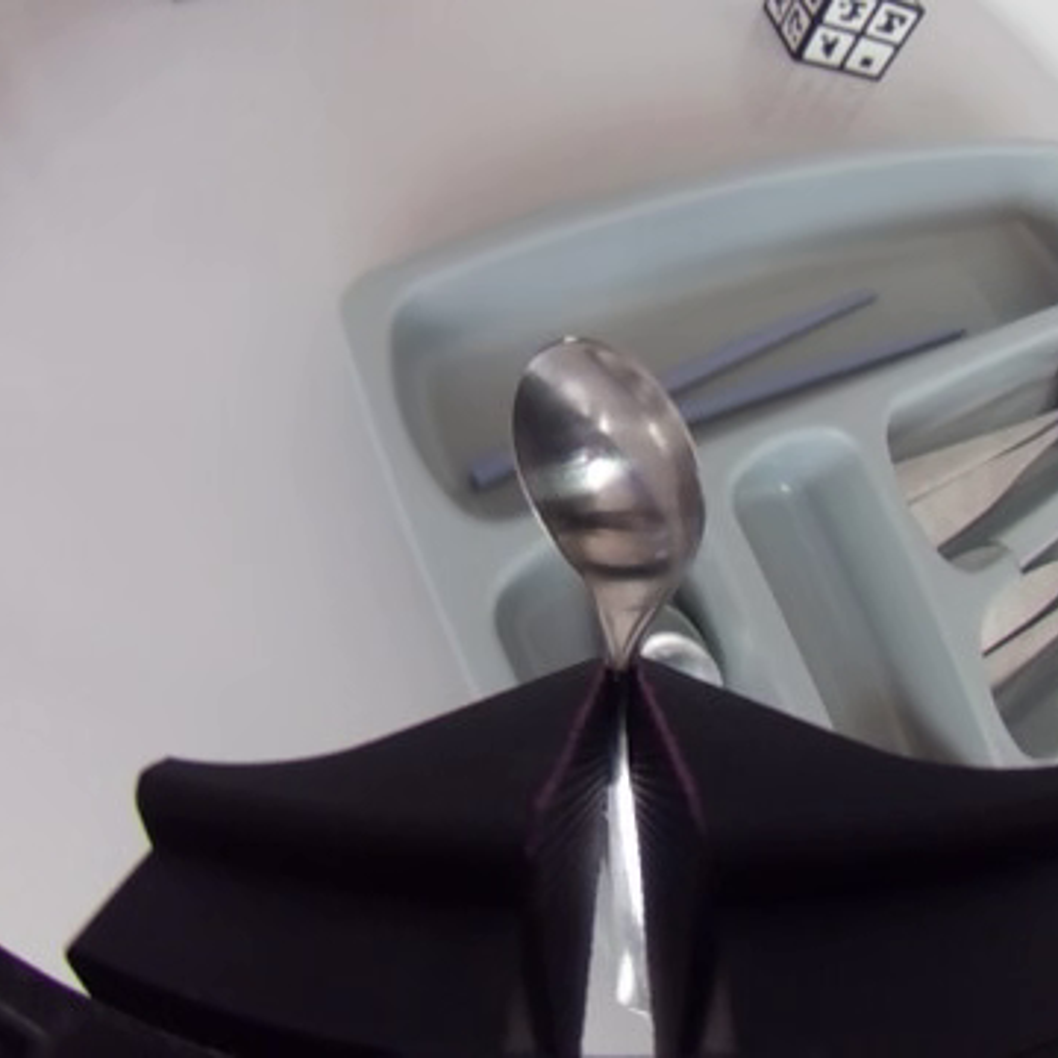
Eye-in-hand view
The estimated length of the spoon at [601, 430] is 1.6 inches.
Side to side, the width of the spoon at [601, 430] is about 1.0 inches.
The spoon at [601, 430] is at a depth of 3.7 inches.
